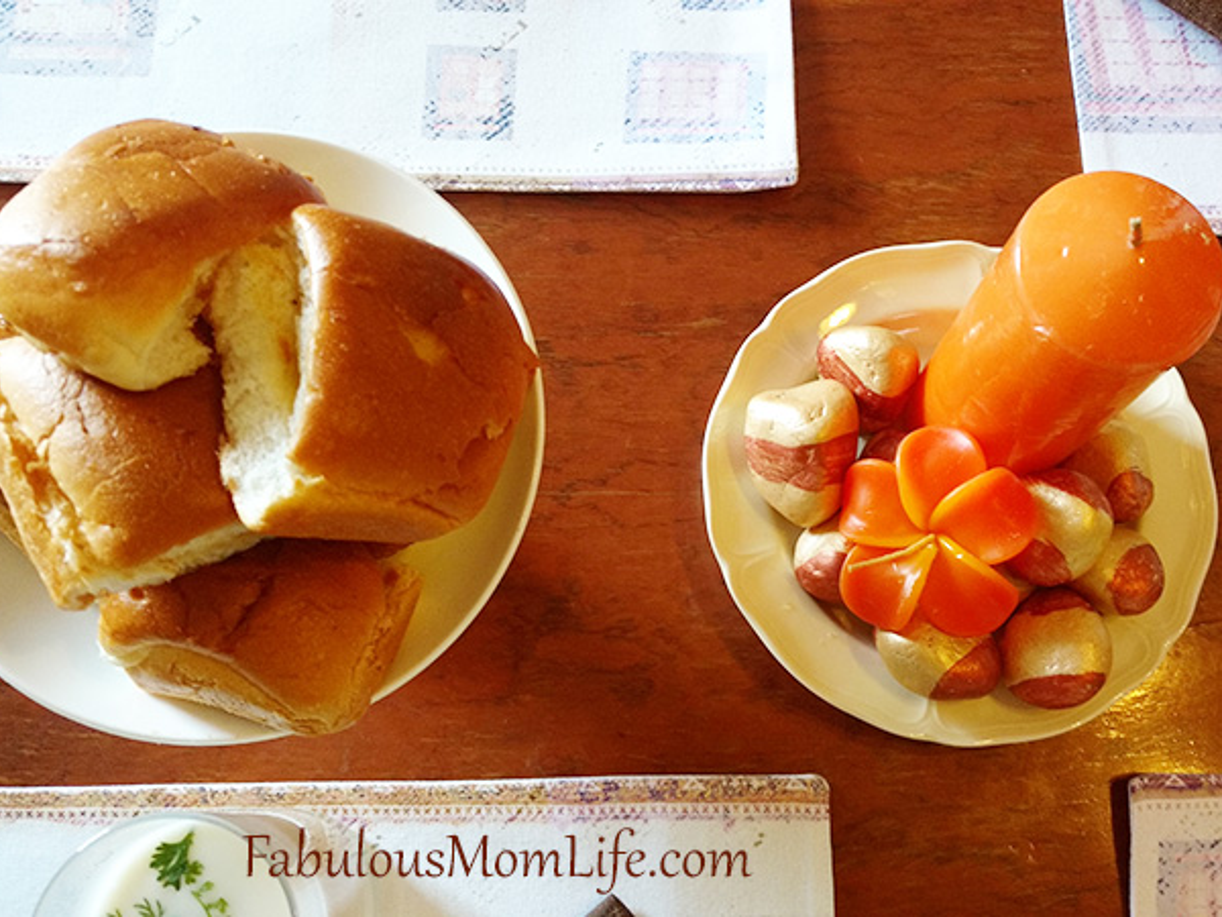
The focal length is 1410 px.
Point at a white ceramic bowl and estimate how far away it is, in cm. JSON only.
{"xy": [772, 541], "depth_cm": 60.8}
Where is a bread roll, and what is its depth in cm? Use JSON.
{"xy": [127, 247], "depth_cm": 45.5}
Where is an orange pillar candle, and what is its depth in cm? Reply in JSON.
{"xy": [1074, 318], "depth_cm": 49.8}
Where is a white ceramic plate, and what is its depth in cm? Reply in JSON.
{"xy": [70, 636], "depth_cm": 53.0}
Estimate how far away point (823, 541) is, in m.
0.587
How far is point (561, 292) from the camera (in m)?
0.670
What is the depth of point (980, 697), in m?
0.588
